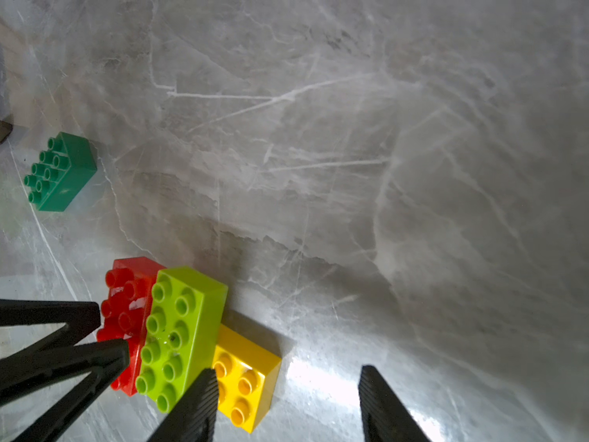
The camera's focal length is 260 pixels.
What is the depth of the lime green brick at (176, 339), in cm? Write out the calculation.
True size: about 3.4 cm
Edge pixels: (147, 333), (215, 347)
Size in the image = sqrt((215 - 147)^2 + (347 - 333)^2) = 69 px
Distance from the camera = focal length * true size / size in the image = 260 * 3.4 / 69 = 12.8 cm
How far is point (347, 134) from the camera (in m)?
0.131
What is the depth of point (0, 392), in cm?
8.8
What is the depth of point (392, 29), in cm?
12.1
